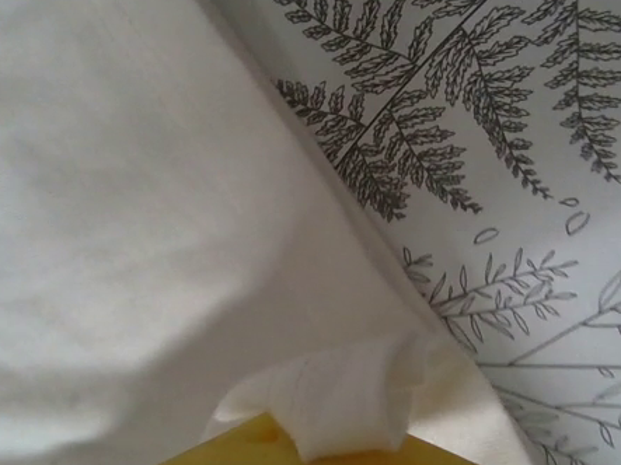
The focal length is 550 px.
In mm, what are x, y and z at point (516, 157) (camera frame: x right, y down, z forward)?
(39, -14, 104)

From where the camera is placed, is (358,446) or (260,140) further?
(260,140)

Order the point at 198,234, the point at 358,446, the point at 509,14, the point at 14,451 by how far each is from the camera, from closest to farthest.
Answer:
the point at 358,446, the point at 509,14, the point at 198,234, the point at 14,451

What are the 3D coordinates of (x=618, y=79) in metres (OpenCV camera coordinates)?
(0.055, -0.027, 0.097)

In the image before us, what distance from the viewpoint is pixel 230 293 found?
0.396ft

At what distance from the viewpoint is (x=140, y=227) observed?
119mm

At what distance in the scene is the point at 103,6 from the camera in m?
0.108

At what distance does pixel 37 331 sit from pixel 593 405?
0.126 m

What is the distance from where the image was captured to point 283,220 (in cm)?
11.3

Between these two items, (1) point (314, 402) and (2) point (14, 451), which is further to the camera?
(2) point (14, 451)

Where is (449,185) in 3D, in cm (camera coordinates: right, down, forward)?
(2.7, -0.9, 10.7)

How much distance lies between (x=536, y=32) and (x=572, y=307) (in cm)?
5.3

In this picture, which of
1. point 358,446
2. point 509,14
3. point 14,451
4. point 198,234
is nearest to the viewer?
point 358,446

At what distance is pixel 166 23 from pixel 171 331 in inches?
2.63

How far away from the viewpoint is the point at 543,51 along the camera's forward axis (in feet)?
0.322

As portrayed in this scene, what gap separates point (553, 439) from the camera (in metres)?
0.118

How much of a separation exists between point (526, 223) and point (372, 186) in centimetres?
3.1

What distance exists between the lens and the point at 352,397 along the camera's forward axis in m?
0.082

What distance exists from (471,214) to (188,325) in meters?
0.066

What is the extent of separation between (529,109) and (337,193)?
0.039 metres

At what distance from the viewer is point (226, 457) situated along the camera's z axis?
0.073 meters

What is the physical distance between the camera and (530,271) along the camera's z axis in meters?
0.109

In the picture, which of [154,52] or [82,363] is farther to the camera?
[82,363]
